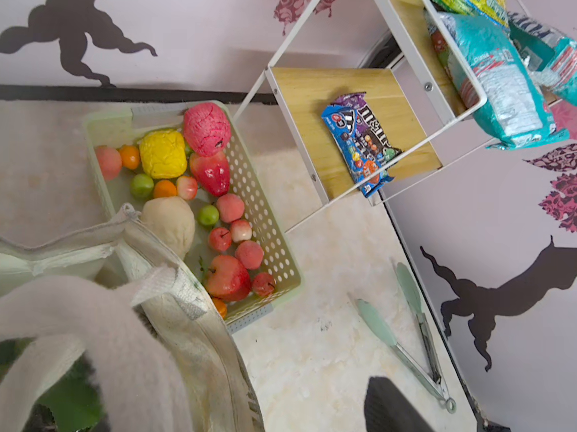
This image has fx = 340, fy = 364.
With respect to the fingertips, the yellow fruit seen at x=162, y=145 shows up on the left side of the frame.
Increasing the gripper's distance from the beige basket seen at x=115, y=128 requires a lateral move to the right.
